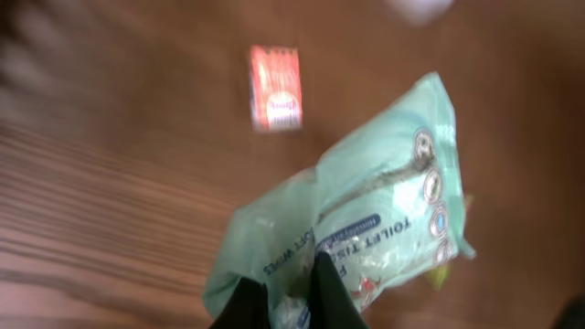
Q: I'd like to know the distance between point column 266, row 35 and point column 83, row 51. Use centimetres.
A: Looks like 18.6 centimetres.
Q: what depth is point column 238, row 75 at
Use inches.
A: It's 13.1 inches away.
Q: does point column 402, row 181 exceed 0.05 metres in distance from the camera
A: Yep
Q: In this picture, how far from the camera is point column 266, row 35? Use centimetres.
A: 34.8 centimetres from the camera.
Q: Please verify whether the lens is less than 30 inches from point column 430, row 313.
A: Yep
